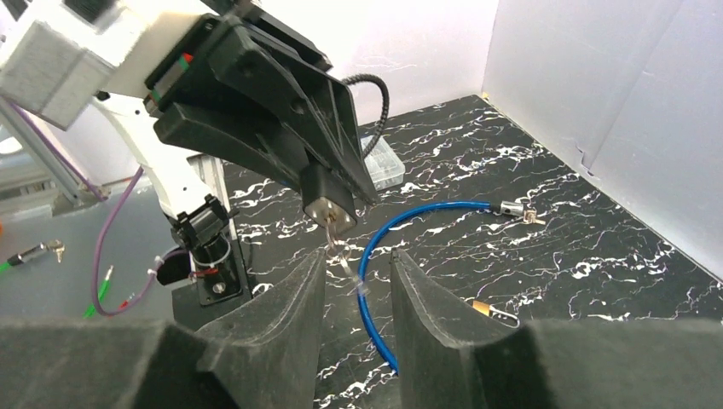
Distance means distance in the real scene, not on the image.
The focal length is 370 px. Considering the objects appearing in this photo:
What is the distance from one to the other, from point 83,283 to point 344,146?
0.654 meters

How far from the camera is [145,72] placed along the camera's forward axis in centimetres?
16.9

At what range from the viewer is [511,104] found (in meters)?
0.945

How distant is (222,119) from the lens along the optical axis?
196mm

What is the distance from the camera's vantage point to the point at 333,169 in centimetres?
21.3

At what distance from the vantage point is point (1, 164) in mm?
839

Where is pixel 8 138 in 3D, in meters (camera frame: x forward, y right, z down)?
(0.903, -0.873, -0.173)

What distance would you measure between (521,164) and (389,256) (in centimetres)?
38.6

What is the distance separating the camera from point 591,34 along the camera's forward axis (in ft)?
2.256

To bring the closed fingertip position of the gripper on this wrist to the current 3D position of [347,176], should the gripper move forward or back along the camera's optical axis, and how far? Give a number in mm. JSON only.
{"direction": "forward", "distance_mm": 67}

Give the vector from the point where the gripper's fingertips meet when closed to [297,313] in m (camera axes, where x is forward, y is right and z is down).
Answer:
(-0.067, -0.012, 0.005)

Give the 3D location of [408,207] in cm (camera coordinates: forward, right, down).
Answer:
(73.6, 9.3, -0.2)

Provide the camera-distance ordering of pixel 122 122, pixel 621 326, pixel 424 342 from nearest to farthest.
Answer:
pixel 621 326 → pixel 424 342 → pixel 122 122

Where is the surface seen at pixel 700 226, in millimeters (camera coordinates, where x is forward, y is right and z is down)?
(614, 568, 30)

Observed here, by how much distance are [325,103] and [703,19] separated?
632 millimetres

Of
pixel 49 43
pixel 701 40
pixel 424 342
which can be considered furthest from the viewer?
pixel 701 40

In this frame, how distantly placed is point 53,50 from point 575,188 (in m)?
0.834

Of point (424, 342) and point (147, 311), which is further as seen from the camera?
point (147, 311)

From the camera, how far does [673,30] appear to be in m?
0.563

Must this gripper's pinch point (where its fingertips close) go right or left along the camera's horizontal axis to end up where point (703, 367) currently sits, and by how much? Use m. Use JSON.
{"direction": "right", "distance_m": 0.031}

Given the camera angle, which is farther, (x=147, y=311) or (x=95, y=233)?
(x=95, y=233)

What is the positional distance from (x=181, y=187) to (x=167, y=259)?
216 mm

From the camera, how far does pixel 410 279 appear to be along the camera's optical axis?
0.350ft

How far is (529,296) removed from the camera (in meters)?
0.590

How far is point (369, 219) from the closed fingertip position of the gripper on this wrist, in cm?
56.9

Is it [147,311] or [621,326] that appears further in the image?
[147,311]

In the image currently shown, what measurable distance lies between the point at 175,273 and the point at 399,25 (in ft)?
2.310
